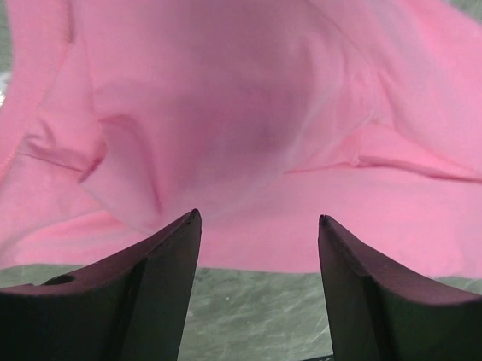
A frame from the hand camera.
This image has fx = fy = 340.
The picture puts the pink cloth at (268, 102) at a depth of 9 inches.
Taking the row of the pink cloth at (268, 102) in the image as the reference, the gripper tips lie below it.
